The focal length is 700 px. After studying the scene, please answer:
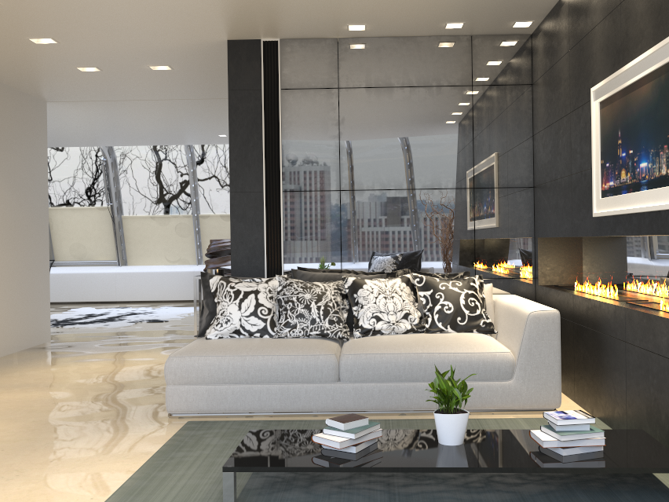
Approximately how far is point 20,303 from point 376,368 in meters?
4.99

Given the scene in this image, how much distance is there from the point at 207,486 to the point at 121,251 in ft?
37.4

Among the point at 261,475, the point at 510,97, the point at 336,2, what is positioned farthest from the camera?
the point at 510,97

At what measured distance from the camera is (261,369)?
181 inches

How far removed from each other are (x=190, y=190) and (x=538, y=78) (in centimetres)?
900

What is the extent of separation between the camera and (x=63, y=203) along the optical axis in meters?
14.0

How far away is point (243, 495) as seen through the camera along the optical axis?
125 inches

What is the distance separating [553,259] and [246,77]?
303cm

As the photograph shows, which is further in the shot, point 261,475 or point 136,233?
point 136,233

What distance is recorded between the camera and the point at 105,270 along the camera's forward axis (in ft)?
45.4

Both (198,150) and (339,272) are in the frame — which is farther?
(198,150)

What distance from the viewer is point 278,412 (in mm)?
4634

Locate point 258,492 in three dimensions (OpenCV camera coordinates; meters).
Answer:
(-0.35, 1.11, 3.22)

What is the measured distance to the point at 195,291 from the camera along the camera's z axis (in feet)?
20.1

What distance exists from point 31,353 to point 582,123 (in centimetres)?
613

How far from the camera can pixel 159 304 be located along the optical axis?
44.3 feet

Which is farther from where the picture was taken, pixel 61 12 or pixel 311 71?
pixel 311 71

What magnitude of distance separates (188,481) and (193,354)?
1361mm

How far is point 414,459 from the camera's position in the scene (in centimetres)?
307

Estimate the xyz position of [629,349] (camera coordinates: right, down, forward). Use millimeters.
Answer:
(1634, 544, 3821)

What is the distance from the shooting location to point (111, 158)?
1353cm

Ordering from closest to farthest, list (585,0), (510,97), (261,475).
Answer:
1. (261,475)
2. (585,0)
3. (510,97)

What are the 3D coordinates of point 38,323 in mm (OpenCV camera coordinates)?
(-3462, 846, 8273)
